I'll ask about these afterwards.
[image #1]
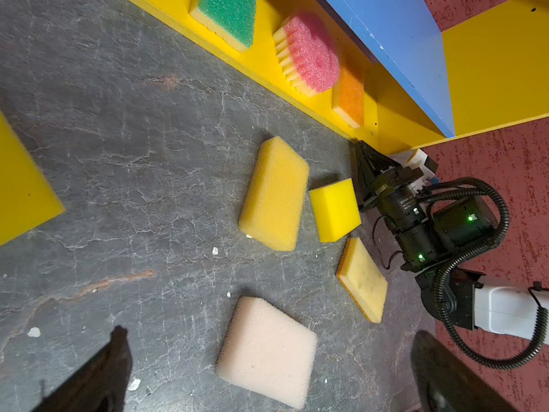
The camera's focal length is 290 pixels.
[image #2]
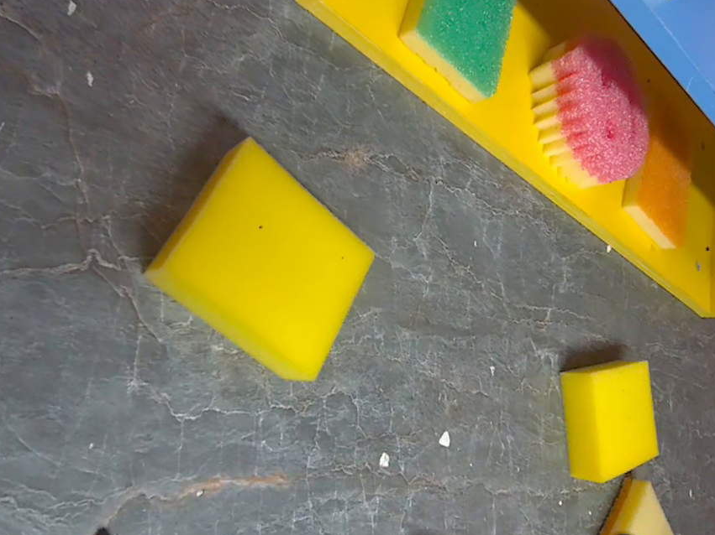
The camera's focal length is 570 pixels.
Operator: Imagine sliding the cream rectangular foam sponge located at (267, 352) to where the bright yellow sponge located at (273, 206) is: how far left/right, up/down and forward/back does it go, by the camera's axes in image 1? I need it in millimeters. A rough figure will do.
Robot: right by 6; up by 130; forward by 38
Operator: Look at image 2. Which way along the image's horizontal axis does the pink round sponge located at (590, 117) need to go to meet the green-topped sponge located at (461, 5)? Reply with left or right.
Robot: left
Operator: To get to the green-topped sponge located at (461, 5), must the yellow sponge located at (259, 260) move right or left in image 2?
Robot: right
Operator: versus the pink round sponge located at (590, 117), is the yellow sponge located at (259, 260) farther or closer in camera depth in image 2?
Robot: closer
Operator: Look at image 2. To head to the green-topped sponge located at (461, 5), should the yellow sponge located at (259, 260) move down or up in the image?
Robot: up
